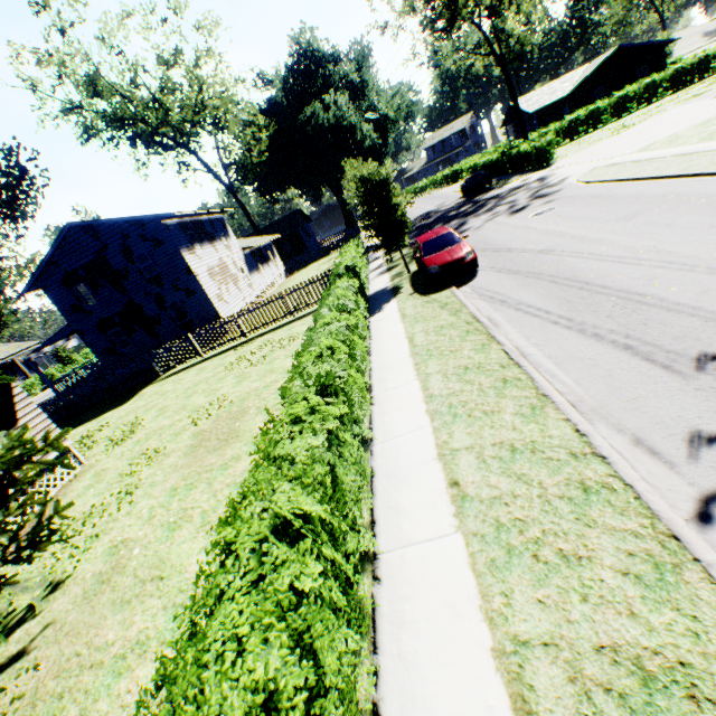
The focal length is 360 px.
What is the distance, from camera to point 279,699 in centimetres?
229

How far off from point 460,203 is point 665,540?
114 feet

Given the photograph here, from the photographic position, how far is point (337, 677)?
9.41 ft

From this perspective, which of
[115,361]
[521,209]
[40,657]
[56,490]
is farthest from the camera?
[115,361]

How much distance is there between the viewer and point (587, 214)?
13617 millimetres

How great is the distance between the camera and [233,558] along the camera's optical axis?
3393 millimetres

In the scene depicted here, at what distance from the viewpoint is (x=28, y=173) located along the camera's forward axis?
28.5m

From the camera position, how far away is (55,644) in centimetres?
581

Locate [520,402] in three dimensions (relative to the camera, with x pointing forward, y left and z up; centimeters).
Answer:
(593, -269, -73)

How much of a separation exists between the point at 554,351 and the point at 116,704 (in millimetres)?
8491

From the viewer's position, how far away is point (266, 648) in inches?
99.2

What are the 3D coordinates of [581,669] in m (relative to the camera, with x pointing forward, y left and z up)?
(2.87, -1.79, -2.50)

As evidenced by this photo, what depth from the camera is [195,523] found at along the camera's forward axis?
7098 mm

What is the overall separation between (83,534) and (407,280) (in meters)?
14.1

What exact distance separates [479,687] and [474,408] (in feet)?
12.8

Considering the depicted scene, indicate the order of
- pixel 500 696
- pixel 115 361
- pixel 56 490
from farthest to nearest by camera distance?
pixel 115 361
pixel 56 490
pixel 500 696

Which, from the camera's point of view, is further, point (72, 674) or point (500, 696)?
point (72, 674)

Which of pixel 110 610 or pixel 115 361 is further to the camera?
pixel 115 361

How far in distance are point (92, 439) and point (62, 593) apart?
1117cm

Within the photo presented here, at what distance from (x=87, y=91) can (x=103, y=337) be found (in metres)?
24.5

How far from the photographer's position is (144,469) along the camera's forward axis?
10547 mm

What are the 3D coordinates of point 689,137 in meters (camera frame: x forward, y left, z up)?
(17.39, -16.11, 10.73)

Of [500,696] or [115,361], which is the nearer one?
[500,696]
